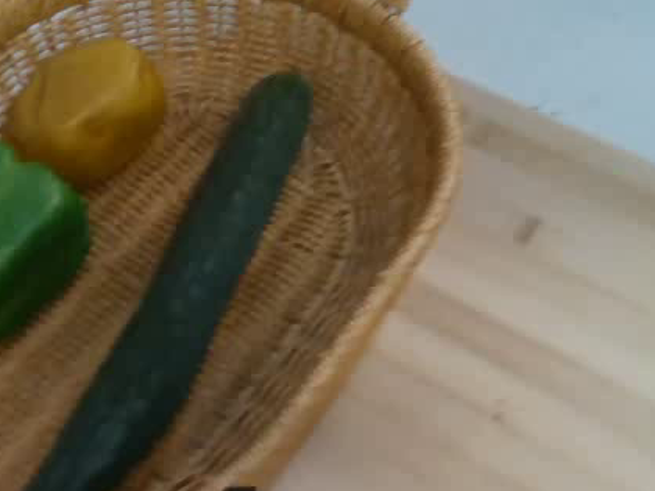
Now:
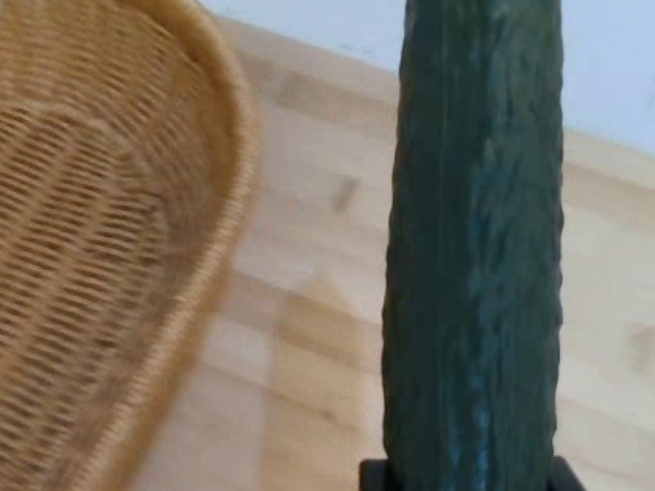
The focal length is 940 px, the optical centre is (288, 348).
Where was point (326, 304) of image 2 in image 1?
[498, 317]
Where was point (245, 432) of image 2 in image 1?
[414, 416]
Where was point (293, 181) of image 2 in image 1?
[475, 208]
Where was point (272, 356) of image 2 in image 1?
[444, 354]
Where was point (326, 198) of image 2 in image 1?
[504, 227]
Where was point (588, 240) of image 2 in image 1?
out of view
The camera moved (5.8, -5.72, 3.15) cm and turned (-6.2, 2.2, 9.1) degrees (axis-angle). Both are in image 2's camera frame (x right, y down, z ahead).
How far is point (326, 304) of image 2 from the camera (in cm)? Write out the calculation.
In image 1: (498, 317)
Lens distortion: small
Corrected for the turn = (498, 317) rotated by (6.2, -2.2, -9.1) degrees = (447, 185)
Parallax in x = 447 − 326 = 121 px
Pixels from centre = 447 − 288 = 159 px
Depth = (focal length × move right − pixels from centre × move ahead) / parallax = (940 × 5.8 − 159 × 3.15) / 121 = (5452 − 500.85) / 121 = 4951.15 / 121 = 40.9 cm
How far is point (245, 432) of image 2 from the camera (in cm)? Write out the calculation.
In image 1: (414, 416)
Lens distortion: small
Corrected for the turn = (414, 416) rotated by (6.2, -2.2, -9.1) degrees = (379, 297)
Parallax in y = 297 − 432 = -135 px
Pixels from centre = 297 − 348 = -51 px
Depth = (focal length × move down − pixels from centre × move ahead) / parallax = (940 × (-5.72) − (-51) × 3.15) / (-135) = (-5376.8 − (-160.65)) / (-135) = -5216.15 / (-135) = 38.6 cm
